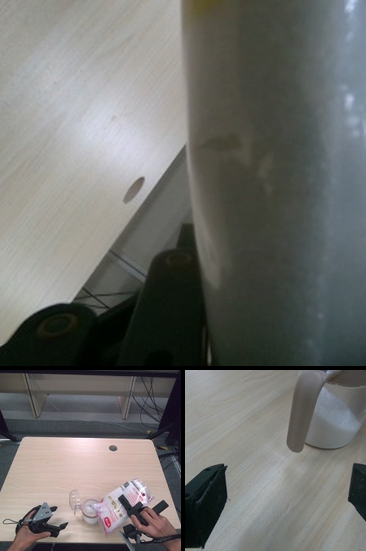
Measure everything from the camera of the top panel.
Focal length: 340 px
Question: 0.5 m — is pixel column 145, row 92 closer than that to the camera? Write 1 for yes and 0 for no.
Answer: 1

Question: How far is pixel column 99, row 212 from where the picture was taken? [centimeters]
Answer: 45.1 cm.

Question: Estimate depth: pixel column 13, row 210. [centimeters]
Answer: 30.2 cm.

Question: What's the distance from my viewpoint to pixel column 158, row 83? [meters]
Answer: 0.353 m.

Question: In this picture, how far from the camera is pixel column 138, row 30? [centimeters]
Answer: 27.3 cm.

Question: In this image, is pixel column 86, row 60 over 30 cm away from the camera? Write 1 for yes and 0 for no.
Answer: 0

